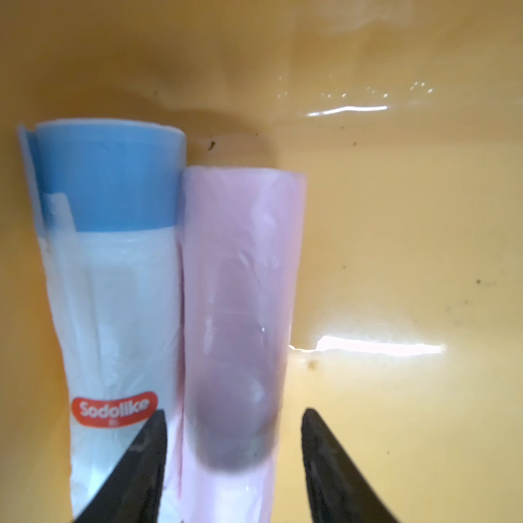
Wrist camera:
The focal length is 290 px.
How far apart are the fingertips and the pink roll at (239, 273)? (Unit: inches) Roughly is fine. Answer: 2 in
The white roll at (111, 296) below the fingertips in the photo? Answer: no
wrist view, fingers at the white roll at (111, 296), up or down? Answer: up
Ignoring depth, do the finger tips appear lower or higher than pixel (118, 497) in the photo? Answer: higher
